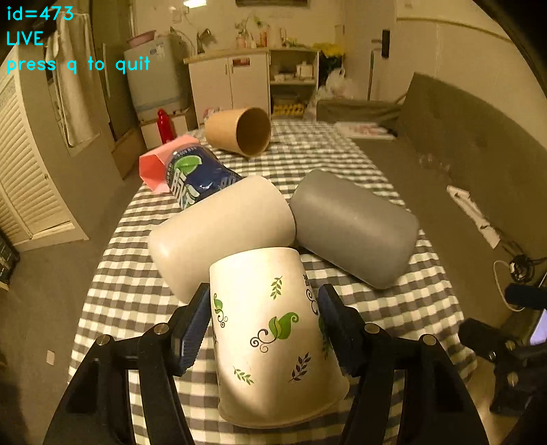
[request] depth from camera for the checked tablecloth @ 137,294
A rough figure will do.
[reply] About 17 centimetres
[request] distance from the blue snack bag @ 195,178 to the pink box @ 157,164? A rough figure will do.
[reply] About 12 centimetres
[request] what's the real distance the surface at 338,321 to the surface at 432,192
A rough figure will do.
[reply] About 81 centimetres
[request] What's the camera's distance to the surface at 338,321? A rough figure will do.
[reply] About 8 centimetres
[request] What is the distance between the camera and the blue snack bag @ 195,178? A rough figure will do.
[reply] About 18 centimetres
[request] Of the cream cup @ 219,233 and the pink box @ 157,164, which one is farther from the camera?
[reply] The pink box
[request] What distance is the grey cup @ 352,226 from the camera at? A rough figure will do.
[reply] About 14 centimetres
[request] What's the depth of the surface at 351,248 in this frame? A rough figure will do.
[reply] About 14 centimetres
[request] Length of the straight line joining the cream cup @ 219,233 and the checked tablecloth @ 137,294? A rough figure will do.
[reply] About 11 centimetres
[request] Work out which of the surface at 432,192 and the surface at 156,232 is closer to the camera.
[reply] The surface at 156,232
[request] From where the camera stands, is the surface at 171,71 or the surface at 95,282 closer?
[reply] The surface at 95,282
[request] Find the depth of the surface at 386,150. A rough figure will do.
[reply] About 81 centimetres
